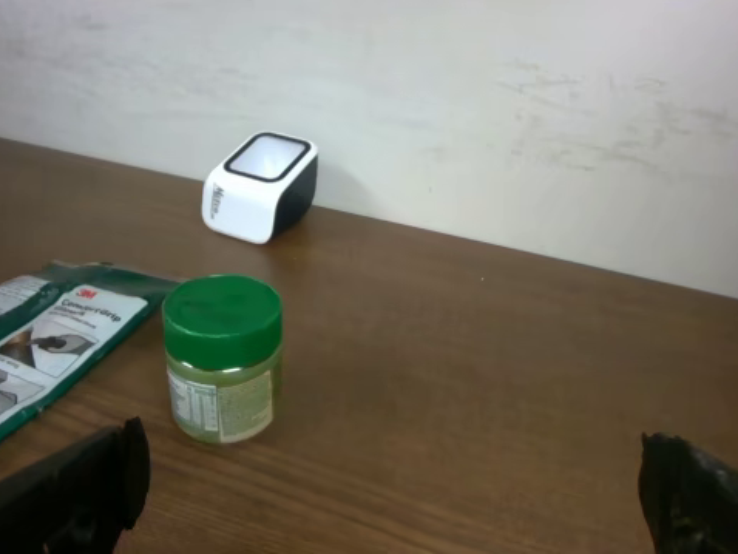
Does the smooth green lid measure less than 3 centimeters in width?
No.
Which side of the image should the smooth green lid move toward to become horizontally centred?
right
